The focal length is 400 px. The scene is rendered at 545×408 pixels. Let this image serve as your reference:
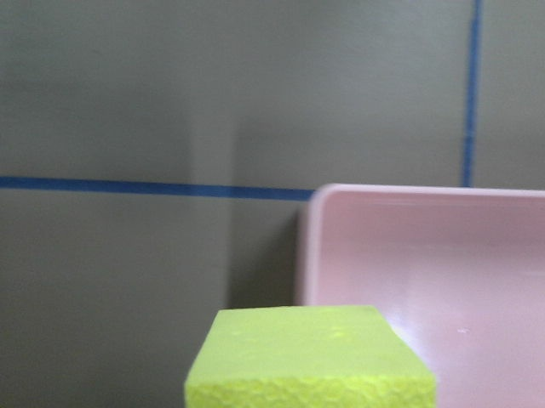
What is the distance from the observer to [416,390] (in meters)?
0.091

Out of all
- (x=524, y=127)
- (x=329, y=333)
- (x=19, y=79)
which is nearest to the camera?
(x=329, y=333)

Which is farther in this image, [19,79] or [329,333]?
[19,79]

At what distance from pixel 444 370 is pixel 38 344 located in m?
0.348

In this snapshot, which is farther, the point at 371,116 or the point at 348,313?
the point at 371,116

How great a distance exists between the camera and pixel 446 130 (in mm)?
352

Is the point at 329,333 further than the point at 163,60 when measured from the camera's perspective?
No

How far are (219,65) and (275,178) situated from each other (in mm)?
106

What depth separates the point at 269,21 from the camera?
336 millimetres

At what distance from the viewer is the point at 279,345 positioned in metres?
0.110

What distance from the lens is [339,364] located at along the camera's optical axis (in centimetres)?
9.9

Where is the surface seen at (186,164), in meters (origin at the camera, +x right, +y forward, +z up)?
(-0.072, 0.332, 0.035)

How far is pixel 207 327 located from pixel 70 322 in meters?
0.112

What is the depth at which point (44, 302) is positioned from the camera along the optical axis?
324mm

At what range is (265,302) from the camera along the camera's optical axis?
1.114 feet

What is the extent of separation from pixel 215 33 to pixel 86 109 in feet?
0.406

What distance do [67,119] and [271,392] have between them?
30.7cm

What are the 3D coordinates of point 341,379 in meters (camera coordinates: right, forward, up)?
(0.016, 0.092, -0.040)

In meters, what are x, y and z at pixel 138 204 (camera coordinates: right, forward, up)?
(-0.112, 0.329, 0.002)

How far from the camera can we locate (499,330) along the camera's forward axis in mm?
357

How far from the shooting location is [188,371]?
33.5cm

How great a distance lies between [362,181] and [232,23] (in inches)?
6.84

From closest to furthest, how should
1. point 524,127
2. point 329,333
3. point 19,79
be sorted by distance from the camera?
point 329,333, point 19,79, point 524,127
